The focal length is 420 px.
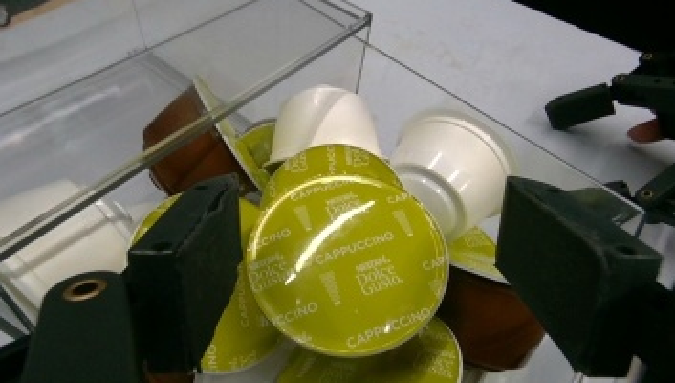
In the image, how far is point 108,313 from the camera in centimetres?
6.0

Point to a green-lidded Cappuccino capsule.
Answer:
(345, 267)

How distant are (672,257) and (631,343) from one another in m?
0.232

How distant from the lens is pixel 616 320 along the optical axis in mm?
70

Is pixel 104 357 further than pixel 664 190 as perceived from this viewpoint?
No

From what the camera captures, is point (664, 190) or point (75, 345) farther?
point (664, 190)

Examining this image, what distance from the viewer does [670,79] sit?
0.258 metres

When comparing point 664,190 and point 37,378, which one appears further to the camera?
point 664,190

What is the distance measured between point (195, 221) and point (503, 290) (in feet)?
0.345

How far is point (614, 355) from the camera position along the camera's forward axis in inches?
2.83

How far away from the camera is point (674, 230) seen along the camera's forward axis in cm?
26.0

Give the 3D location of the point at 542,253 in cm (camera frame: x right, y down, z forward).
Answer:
(4.1, 1.2, 8.4)

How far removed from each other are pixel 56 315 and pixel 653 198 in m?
0.243

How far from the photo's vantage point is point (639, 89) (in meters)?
0.270

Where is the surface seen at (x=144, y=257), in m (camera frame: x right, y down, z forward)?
(-0.032, 0.011, 0.067)

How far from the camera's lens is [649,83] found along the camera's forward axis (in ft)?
0.874

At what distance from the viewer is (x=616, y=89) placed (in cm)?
28.6

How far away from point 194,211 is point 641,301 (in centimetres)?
8.0
